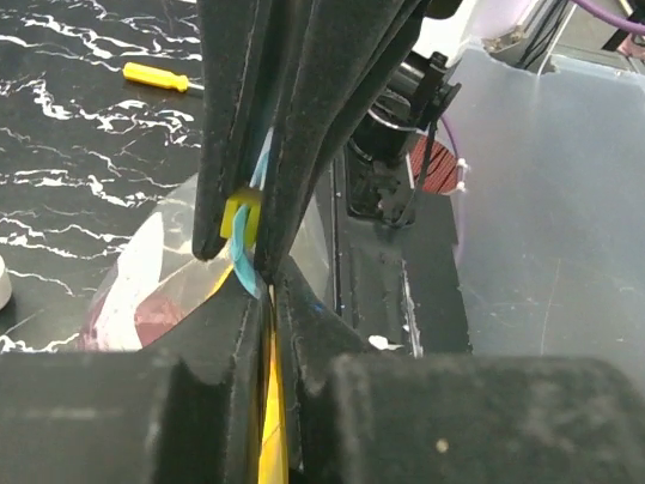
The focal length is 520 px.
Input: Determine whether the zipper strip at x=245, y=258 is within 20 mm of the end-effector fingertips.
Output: No
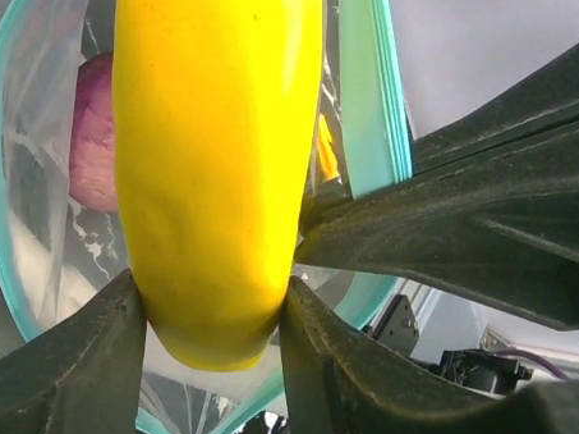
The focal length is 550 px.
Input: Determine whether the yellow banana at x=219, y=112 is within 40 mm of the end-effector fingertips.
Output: No
